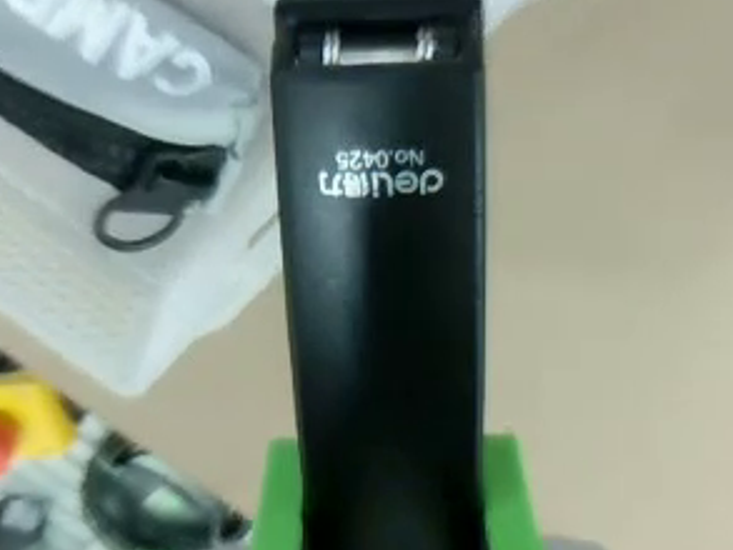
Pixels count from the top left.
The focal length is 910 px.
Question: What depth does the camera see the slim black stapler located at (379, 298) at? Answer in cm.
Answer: 11.6 centimetres

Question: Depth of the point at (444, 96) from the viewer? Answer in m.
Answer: 0.107 metres

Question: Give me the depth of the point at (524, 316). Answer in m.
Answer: 0.498 metres

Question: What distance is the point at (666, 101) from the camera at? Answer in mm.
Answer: 427 millimetres

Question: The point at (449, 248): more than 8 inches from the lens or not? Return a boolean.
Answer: False

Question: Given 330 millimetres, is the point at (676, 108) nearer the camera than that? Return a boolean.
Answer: False

